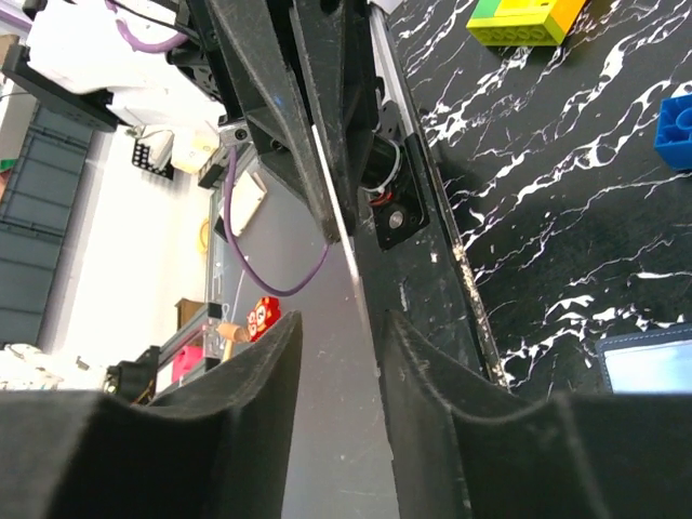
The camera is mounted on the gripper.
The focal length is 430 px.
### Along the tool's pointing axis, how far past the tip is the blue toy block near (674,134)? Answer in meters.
Moving straight along its axis, the tool tip reaches the level of the blue toy block near (674,134) after 0.145 meters.

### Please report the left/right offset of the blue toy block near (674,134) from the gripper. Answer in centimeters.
The sideways correction needed to align the end effector with the blue toy block near (674,134) is 20.2 centimeters right.

